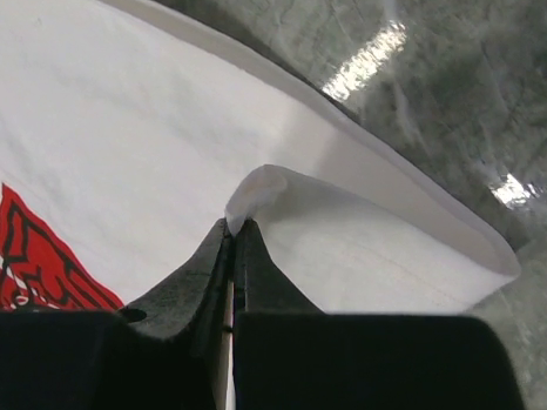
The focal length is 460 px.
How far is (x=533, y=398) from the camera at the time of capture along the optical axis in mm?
189

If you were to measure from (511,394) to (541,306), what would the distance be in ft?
0.520

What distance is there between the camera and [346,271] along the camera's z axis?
203 mm

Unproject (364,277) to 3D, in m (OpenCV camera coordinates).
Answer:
(0.039, 0.031, 0.201)

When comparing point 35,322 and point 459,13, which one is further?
point 459,13

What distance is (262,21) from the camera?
0.171m

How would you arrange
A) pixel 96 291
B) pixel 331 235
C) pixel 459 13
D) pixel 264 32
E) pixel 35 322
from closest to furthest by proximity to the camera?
pixel 35 322, pixel 459 13, pixel 264 32, pixel 331 235, pixel 96 291

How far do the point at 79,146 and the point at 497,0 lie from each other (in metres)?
0.224

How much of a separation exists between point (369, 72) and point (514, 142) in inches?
2.04

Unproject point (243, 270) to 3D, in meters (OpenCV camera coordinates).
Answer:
(-0.007, 0.014, 0.101)

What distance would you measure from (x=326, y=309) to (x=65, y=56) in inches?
7.33

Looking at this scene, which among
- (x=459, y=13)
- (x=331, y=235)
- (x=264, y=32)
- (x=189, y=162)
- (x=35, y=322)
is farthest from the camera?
(x=189, y=162)

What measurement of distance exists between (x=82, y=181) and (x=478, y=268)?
223mm

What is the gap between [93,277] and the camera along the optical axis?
0.326 meters

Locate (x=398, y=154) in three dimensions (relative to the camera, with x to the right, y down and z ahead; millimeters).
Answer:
(45, -18, 168)

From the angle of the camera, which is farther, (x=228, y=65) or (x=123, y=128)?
(x=123, y=128)

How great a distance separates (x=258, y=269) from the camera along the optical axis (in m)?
0.101

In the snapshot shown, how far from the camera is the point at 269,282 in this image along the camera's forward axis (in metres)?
0.094

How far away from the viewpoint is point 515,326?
177mm

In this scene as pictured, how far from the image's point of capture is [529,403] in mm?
190

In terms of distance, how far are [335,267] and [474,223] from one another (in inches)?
2.42

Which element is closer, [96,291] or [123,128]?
[123,128]

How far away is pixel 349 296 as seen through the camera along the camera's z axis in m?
0.209
